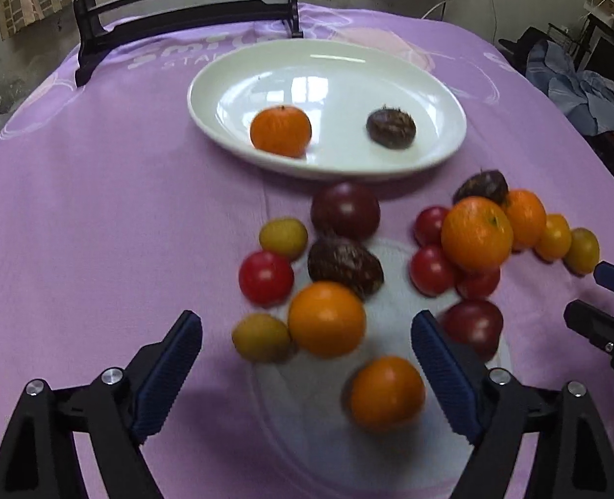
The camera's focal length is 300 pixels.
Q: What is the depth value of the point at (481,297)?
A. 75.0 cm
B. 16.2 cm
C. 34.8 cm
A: B
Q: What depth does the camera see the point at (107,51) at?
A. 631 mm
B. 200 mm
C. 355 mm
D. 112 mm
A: C
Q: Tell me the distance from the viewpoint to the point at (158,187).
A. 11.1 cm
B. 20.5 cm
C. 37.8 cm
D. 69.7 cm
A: B
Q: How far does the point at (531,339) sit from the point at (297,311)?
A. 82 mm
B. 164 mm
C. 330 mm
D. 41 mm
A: B
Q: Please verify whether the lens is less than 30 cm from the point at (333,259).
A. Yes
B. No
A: A
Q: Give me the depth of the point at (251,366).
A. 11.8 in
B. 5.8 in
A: B
